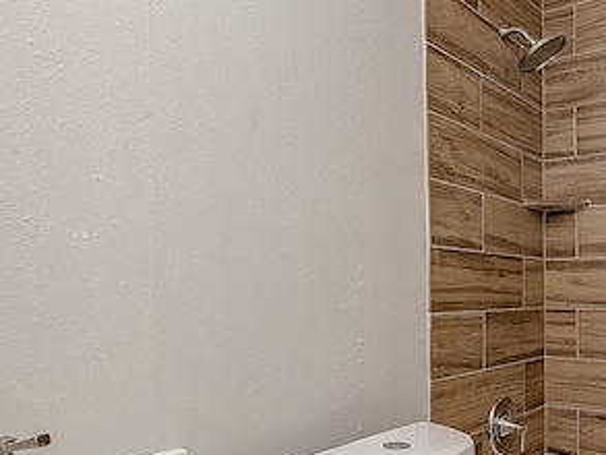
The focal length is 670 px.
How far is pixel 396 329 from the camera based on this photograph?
1.50 metres

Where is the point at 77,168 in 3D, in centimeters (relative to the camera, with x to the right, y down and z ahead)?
(-30, -8, 97)

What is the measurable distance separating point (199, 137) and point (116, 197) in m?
0.19

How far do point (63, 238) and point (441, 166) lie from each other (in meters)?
1.02

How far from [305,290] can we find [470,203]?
708 mm

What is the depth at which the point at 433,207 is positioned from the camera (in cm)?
165

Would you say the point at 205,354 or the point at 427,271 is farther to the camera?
the point at 427,271

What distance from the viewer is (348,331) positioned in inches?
54.4

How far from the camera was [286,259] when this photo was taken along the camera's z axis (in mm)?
1255

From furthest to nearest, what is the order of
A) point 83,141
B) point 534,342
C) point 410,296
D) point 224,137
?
point 534,342, point 410,296, point 224,137, point 83,141

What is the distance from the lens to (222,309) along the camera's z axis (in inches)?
44.7

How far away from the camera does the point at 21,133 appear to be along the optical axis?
92cm

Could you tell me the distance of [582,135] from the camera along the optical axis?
2.12 meters

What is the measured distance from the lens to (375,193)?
148 cm

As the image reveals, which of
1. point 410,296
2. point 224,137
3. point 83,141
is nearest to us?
point 83,141

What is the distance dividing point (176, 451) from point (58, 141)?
1.57 ft

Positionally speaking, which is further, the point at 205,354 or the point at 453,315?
the point at 453,315

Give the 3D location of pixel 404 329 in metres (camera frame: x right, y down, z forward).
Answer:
(0.24, 0.24, 1.53)

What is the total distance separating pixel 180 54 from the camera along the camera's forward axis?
43.9 inches

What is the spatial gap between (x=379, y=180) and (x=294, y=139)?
0.28 m

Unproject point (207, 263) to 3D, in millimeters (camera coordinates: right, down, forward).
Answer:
(-149, 62, 1117)

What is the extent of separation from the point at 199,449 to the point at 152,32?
65cm
